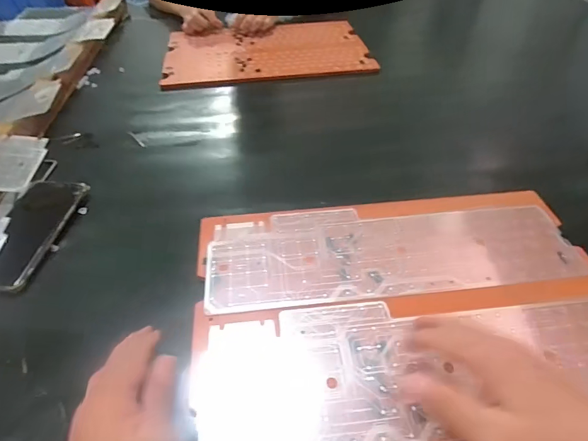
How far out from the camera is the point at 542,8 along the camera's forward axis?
1.818 metres

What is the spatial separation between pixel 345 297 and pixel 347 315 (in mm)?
21

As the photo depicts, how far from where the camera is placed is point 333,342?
360 mm

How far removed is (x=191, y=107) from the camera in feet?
2.301

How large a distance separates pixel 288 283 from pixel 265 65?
1.739 feet

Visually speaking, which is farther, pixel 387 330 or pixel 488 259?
pixel 488 259

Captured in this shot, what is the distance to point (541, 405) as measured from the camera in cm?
22.4

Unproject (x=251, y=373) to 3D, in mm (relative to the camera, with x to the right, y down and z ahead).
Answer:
(-37, 135, 339)

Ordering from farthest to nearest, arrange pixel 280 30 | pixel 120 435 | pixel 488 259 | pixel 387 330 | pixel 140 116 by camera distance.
pixel 280 30, pixel 140 116, pixel 488 259, pixel 387 330, pixel 120 435

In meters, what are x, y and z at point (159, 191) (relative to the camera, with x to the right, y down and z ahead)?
(-0.184, -0.039, 0.528)

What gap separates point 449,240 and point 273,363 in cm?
24.7

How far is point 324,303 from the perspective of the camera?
0.389m

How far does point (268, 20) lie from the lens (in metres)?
0.871

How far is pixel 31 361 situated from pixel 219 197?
315 millimetres

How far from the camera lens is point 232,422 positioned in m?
0.312

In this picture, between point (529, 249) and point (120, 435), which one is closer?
point (120, 435)

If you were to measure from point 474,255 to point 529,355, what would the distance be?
0.607 feet

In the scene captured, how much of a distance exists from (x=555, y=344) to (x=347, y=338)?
0.192 metres

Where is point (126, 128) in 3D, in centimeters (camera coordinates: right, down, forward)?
(-27.4, -15.0, 63.3)

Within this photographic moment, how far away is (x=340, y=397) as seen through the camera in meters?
0.328

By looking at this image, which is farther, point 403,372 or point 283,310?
point 283,310

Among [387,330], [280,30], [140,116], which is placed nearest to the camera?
[387,330]

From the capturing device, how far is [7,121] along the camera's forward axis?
0.577m
